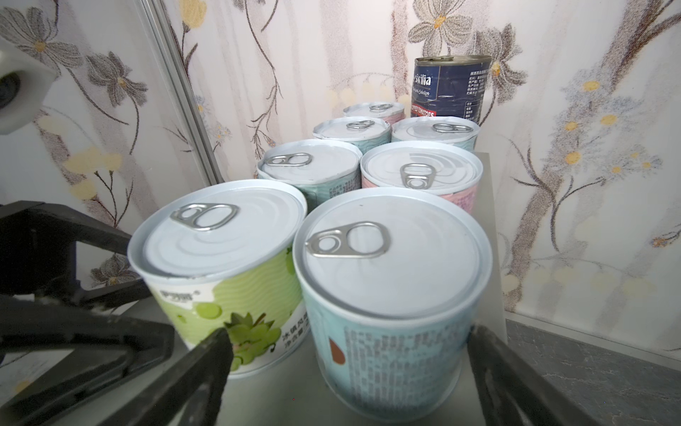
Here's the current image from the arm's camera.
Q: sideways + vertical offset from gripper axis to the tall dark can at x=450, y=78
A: 10 cm to the right / 8 cm up
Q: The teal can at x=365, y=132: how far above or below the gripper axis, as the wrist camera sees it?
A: 4 cm up
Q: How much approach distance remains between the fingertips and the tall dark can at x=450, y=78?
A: Around 19 cm
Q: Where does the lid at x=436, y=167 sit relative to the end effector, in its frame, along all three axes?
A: 6 cm to the right / 4 cm up / 8 cm forward
